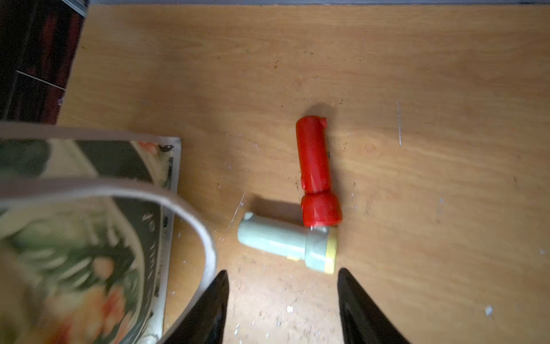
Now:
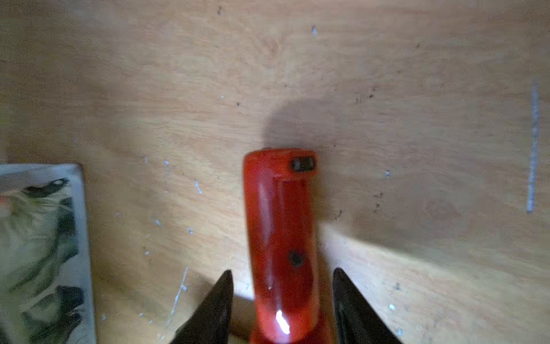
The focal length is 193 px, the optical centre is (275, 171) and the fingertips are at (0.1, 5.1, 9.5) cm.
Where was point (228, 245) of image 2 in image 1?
[271, 175]
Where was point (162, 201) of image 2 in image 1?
[234, 155]
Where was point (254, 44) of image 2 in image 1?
[291, 81]
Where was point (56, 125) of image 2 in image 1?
[168, 117]
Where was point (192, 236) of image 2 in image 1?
[250, 173]
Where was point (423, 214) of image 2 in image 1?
[363, 150]
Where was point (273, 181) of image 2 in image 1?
[311, 125]
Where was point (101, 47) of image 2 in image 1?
[207, 78]
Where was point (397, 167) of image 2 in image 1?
[351, 131]
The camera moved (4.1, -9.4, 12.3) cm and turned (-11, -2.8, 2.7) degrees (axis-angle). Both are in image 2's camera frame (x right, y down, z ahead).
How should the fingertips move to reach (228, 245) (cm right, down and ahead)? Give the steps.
Same point in image 1: (271, 175)
Lens distortion: small
With the camera's turn undone = (271, 175) rotated by (11, 2.8, -2.7) degrees = (280, 138)
Shift in y = 138 - 245 = -107 px
Pixels from centre = 138 - 171 = -33 px
Depth = (focal length · move down - pixels from centre · move ahead) / shift = (193 · (-9.4) - (-33) · 12.3) / (-107) = (-1814.2 - (-405.9)) / (-107) = -1408.3 / (-107) = 13.2 cm
Right of the camera ≈ -3.2 cm
Down from the camera ≈ 4.7 cm
From the fingertips = (right, down, depth) - fingertips = (-3.2, 4.7, 13.2) - (0.1, 5.1, 9.5) = (-3.3, -0.4, 3.7) cm
Between the fingers? no
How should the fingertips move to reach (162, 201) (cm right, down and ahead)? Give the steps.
Same point in image 1: (234, 155)
Lens distortion: small
With the camera's turn undone = (234, 155) rotated by (11, 2.8, -2.7) degrees = (241, 119)
Shift in y = 119 - 201 = -82 px
Pixels from centre = 119 - 171 = -52 px
Depth = (focal length · move down - pixels from centre · move ahead) / shift = (193 · (-9.4) - (-52) · 12.3) / (-82) = (-1814.2 - (-639.6)) / (-82) = -1174.6 / (-82) = 14.3 cm
Right of the camera = (x - centre x) · depth / focal length = (162 - 275) · 14.3 / 193 = -8.4 cm
Down from the camera = (y - centre y) · depth / focal length = (201 - 171) · 14.3 / 193 = 2.2 cm
From the fingertips = (right, down, depth) - fingertips = (-8.4, 2.2, 14.3) - (0.1, 5.1, 9.5) = (-8.5, -2.9, 4.8) cm
Between the fingers? no
